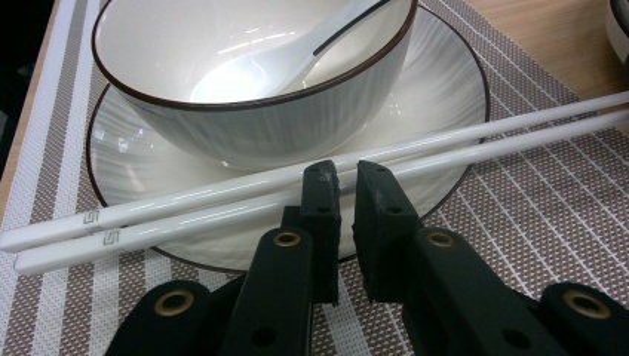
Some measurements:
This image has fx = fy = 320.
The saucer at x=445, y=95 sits 6.1 inches from the camera.
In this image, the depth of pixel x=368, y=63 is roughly 3.5 inches.
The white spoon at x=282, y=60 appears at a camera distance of 5.6 inches.
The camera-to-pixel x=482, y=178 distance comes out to 5.8 inches.
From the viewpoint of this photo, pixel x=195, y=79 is 5.8 inches away.
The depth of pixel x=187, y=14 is 5.7 inches.
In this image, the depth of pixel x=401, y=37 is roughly 3.8 inches.
